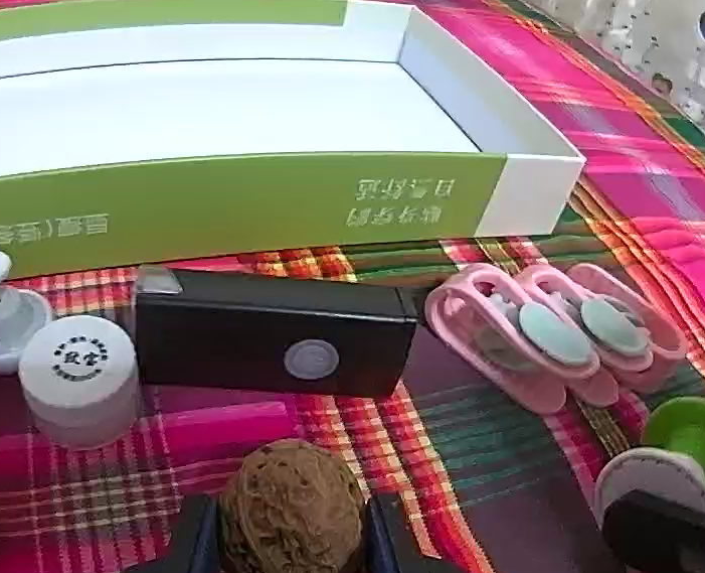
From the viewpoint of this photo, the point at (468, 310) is 6.7 inches away.
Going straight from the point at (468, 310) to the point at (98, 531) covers 4.4 inches.
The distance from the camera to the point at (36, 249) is 6.0 inches.
